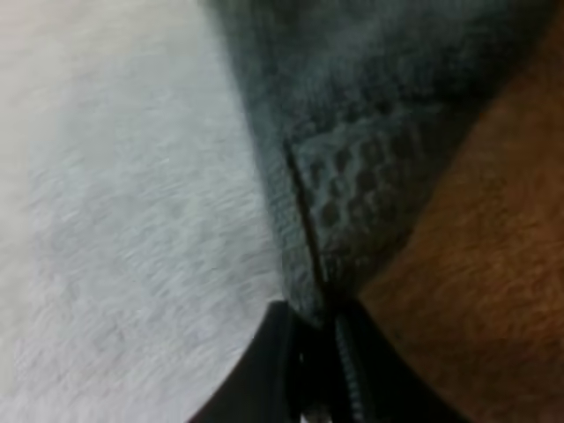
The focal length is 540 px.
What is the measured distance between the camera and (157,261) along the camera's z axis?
0.642 feet

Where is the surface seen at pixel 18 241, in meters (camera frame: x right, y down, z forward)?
(-0.114, 0.009, 0.228)

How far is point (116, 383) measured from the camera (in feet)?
0.64

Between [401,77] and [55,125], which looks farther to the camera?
[55,125]

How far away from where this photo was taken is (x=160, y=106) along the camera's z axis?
0.20 metres

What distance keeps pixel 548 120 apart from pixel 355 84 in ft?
0.18

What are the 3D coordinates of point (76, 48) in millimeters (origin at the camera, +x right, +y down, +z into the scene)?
(-88, -72, 225)

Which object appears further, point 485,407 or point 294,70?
point 294,70

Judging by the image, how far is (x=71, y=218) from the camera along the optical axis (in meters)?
0.21

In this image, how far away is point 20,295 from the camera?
0.22 metres

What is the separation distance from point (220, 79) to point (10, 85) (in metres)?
0.11

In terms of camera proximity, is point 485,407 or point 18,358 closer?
point 485,407

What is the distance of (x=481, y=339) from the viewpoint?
148 mm

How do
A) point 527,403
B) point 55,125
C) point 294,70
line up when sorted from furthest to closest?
point 55,125 → point 294,70 → point 527,403

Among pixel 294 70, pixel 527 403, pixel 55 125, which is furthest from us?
pixel 55 125

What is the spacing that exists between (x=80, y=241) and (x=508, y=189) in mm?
156

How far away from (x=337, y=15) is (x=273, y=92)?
32mm

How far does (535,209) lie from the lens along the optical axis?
145 mm

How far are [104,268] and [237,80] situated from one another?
3.42 inches

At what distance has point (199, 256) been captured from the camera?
18.8 centimetres

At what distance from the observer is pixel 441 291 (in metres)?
0.15

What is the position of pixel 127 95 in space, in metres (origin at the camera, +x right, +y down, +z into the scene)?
(-0.062, -0.048, 0.209)

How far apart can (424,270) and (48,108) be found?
16.9cm
